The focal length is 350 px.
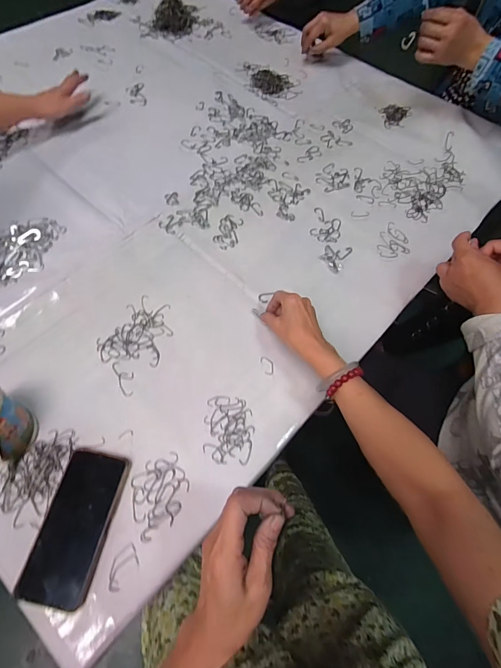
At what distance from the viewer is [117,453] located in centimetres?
47.1

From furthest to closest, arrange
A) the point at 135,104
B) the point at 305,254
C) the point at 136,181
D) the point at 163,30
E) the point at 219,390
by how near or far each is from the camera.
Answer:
the point at 163,30 > the point at 135,104 > the point at 136,181 > the point at 305,254 > the point at 219,390

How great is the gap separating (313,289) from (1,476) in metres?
0.530

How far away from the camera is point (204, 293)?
23.28 inches

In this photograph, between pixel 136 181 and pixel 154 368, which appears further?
pixel 136 181

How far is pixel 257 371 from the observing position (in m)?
0.534

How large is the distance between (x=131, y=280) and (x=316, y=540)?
0.607 meters

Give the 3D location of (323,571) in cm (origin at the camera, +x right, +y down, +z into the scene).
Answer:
(12.4, 40.4, 59.0)

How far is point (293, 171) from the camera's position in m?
0.731

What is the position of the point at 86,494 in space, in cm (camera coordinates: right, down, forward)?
(-21.0, 20.6, 44.2)

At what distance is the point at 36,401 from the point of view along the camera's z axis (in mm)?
498

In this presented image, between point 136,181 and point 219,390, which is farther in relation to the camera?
point 136,181

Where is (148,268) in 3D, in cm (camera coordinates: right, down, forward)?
(-18.0, -11.6, 61.3)

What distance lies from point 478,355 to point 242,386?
12.51 inches

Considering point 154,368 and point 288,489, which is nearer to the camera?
point 154,368

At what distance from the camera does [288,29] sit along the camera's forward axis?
97.9 centimetres

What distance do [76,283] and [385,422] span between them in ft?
1.735

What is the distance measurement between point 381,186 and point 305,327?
436 millimetres

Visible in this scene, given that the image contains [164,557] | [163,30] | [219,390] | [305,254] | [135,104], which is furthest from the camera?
[163,30]

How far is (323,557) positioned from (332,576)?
59 millimetres

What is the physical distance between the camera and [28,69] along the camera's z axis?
867mm

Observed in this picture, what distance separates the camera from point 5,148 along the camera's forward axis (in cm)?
73.4

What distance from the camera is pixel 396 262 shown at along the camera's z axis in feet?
2.065
